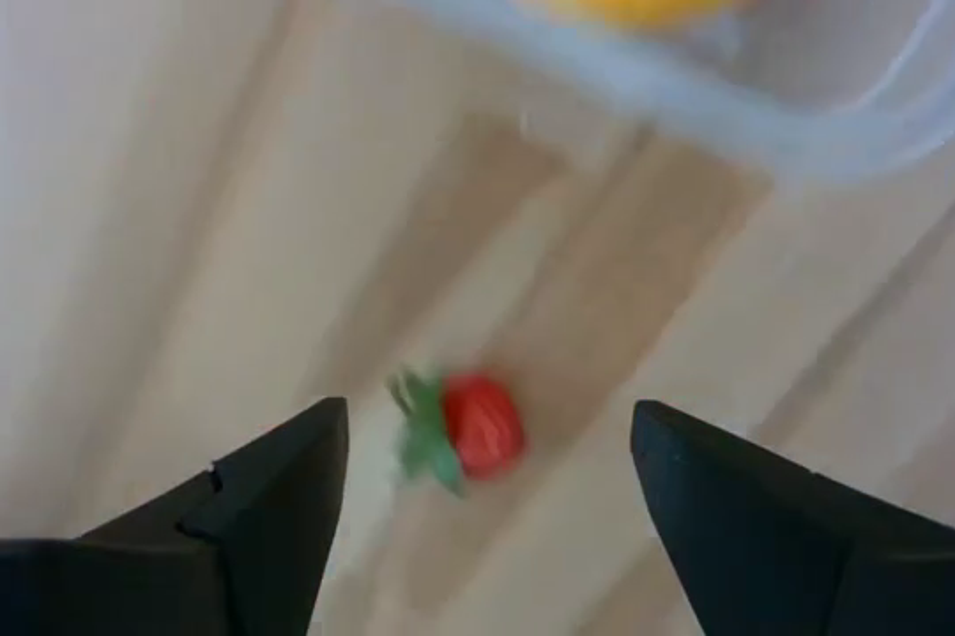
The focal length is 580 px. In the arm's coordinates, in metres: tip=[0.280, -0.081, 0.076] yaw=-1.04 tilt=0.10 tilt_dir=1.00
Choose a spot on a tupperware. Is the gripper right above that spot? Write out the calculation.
Tupperware: pixel (701, 98)
Where the gripper would land: (484, 323)
Error right in the image: about 0.061 m
Error up in the image: about 0.066 m
Image right, in the arm's axes = (cos(yaw), sin(yaw)) = (cos(-1.04), sin(-1.04)) = (0.506, -0.862)
Image up, in the arm's axes = (-sin(yaw), cos(yaw)) = (0.862, 0.506)
Move = error right * image right + error up * image up = 0.061 * (0.506, -0.862) + 0.066 * (0.862, 0.506) = (0.088, -0.019) m
Goal = tip + move = (0.280, -0.081) + (0.088, -0.019) = (0.368, -0.100) m
Distance to move = sqrt(0.088^2 + (-0.019)^2) = 0.090 m
Lined up (within 0.02 m)? 0.090 >= 0.02, so no
